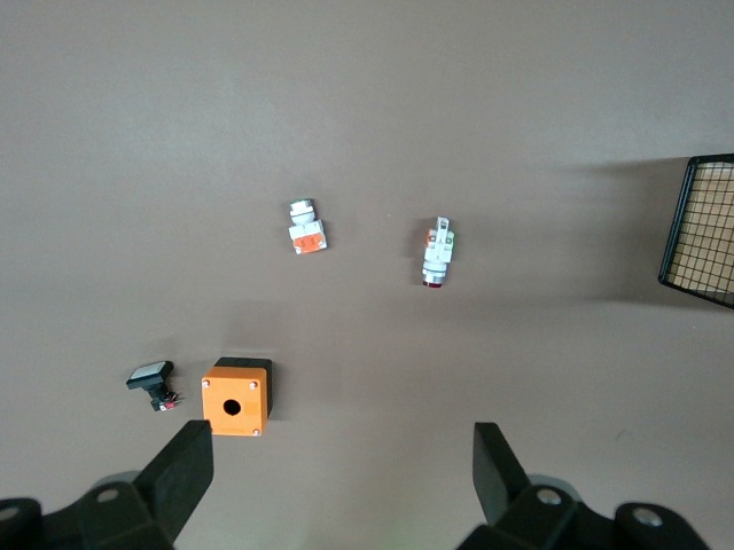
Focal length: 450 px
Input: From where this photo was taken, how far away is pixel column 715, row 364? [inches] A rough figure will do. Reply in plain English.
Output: The camera sees pixel column 715, row 364 at a depth of 23 in.
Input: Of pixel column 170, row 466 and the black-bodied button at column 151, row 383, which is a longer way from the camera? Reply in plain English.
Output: Of pixel column 170, row 466 and the black-bodied button at column 151, row 383, the more remote from the camera is the black-bodied button at column 151, row 383.
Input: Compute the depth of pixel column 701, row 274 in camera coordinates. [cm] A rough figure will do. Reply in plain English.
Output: In this image, the depth of pixel column 701, row 274 is roughly 51 cm.
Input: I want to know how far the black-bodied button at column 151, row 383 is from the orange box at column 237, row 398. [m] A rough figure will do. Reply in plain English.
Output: Taking depth into account, the black-bodied button at column 151, row 383 and the orange box at column 237, row 398 are 0.12 m apart.
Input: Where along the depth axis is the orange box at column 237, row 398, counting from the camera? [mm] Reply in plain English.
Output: The z-distance from the camera to the orange box at column 237, row 398 is 538 mm.
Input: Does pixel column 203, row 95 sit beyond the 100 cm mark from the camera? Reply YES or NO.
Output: NO.
